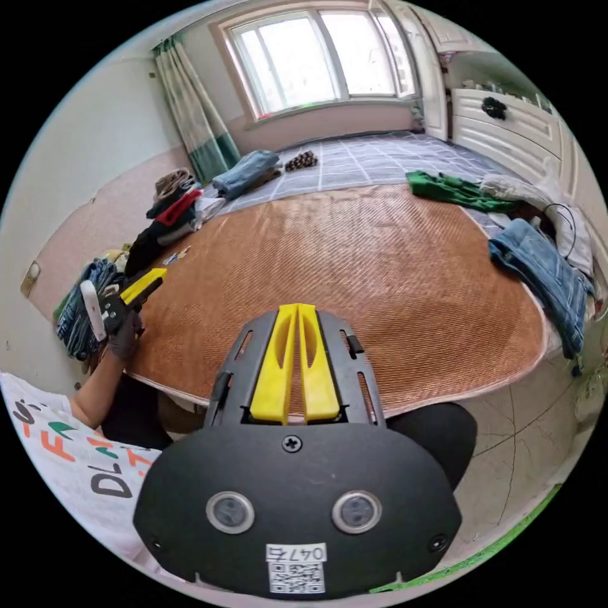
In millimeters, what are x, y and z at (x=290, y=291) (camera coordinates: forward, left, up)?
(387, 35, 40)

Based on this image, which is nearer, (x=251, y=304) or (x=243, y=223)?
(x=251, y=304)

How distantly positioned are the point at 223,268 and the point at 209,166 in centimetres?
218.4

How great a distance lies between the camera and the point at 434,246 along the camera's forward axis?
36.4 cm

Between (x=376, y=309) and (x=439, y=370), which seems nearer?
(x=439, y=370)

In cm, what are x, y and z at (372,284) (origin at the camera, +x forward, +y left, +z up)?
(34.6, -13.5, 5.0)

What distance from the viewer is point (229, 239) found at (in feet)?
1.986

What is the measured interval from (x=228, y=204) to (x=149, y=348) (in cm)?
83.2

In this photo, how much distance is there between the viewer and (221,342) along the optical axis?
354 millimetres

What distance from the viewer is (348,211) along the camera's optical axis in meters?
0.527

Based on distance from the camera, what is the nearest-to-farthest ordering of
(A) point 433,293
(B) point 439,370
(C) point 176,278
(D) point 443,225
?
(B) point 439,370 → (A) point 433,293 → (D) point 443,225 → (C) point 176,278

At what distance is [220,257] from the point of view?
1.797 ft

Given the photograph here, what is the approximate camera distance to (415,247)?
37.5 centimetres

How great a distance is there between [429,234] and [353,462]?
534 millimetres

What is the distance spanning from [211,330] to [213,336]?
1.9 centimetres

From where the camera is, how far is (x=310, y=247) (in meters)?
0.453

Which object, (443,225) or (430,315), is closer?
(430,315)

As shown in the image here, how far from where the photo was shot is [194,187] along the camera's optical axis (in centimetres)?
68.7

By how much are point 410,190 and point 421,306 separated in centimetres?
56.0

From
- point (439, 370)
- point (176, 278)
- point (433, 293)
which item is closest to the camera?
point (439, 370)

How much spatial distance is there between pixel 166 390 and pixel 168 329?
18.6cm

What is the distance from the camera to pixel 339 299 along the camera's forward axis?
34.4 centimetres

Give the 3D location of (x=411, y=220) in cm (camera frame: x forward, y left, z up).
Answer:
(43.5, -31.5, 26.3)
